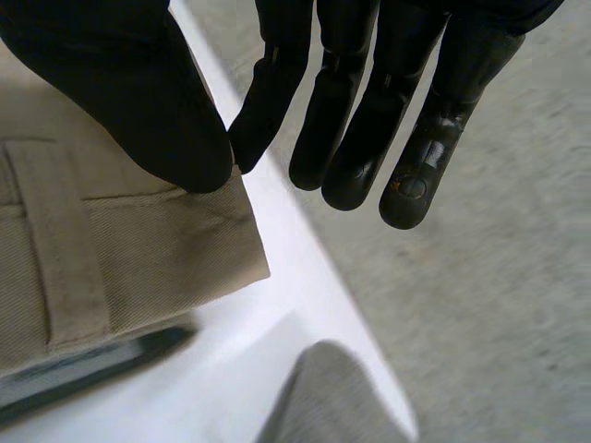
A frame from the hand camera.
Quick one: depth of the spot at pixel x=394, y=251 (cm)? About 55.7 centimeters.
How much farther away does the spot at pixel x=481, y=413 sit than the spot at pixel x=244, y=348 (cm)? About 24.5 centimeters.
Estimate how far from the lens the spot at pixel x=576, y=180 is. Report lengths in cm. About 46.8 centimeters.
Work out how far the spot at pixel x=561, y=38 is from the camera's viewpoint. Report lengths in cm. About 45.9 centimeters.
